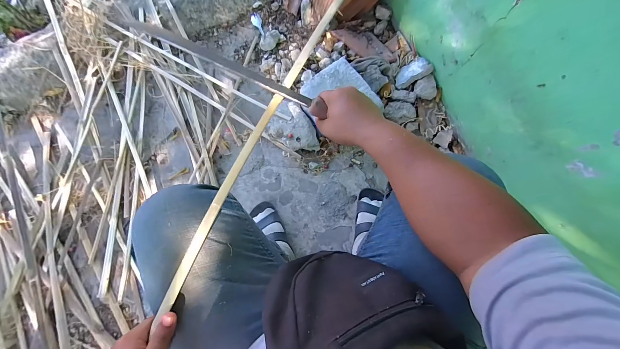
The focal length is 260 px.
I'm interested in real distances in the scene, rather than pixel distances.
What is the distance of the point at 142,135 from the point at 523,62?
1.051 meters

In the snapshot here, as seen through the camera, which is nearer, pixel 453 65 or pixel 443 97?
pixel 453 65

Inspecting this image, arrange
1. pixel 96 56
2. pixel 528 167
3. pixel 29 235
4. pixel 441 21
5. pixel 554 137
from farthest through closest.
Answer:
pixel 96 56
pixel 29 235
pixel 441 21
pixel 528 167
pixel 554 137

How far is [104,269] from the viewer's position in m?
0.754

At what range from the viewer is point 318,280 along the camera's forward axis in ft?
1.030

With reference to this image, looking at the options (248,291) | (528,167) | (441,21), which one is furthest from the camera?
(441,21)

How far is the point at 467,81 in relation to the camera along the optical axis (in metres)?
0.691

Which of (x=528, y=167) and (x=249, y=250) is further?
(x=528, y=167)

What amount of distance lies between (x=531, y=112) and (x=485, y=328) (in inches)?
20.06

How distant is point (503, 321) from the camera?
0.225 meters

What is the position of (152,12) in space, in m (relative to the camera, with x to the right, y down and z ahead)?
(-0.553, -0.568, 0.915)

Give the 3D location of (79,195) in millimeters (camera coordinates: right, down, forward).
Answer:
(-729, 67, 823)

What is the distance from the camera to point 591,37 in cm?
41.5

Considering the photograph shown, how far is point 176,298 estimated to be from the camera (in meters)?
0.352

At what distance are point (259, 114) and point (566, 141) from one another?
0.776 metres

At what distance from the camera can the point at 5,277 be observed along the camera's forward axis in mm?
777

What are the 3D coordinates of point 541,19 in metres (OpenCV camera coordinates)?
(0.414, -0.277, 0.466)

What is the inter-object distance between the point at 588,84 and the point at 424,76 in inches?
15.90

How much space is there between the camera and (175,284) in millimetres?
355

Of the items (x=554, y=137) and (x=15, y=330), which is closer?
(x=554, y=137)

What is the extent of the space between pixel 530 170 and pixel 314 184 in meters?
0.546

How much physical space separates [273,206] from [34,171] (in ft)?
2.753

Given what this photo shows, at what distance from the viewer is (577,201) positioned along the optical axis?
531 mm
